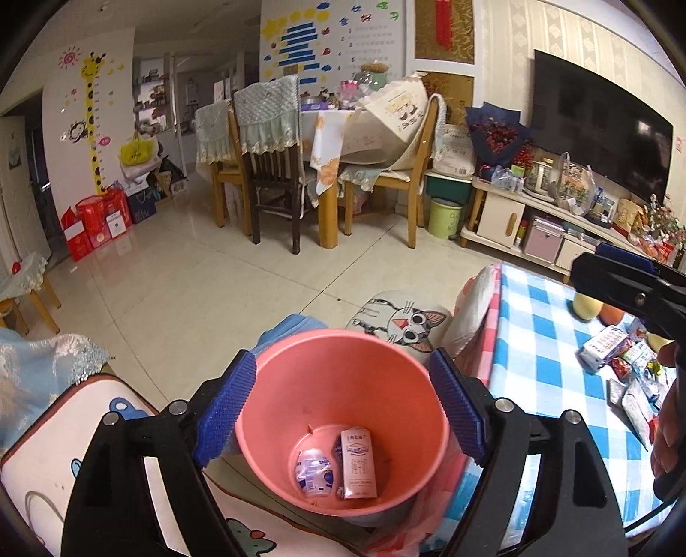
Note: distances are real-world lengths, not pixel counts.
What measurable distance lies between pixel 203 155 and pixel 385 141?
113.9 cm

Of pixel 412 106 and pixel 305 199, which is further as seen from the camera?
pixel 305 199

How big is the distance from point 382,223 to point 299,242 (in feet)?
2.161

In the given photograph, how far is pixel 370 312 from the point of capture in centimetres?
71.1

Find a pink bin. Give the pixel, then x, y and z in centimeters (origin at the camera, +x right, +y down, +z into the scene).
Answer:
(335, 377), at (-1.4, 13.2, 35.5)

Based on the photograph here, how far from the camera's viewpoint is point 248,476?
0.543m

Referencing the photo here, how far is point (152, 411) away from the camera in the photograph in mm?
443

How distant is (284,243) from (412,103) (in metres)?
1.079

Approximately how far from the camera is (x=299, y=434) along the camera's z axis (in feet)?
1.329

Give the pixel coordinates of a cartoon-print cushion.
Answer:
(64, 429)

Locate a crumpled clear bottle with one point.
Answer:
(315, 471)

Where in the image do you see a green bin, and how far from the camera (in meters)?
(446, 217), 1.563 meters

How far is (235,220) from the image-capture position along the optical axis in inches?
74.10

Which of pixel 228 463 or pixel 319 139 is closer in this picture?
pixel 228 463

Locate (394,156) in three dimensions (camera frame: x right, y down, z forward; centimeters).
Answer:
(26.4, -68.3, 128.7)

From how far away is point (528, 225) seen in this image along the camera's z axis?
4.183 ft

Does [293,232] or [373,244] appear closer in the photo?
[293,232]

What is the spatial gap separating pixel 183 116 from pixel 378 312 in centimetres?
521.2

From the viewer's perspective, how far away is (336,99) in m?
1.237

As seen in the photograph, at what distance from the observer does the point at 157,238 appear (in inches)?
67.60

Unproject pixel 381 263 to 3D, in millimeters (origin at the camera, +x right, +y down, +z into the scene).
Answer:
(195, -109, 1407)

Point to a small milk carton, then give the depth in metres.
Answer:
(359, 463), 0.359 metres
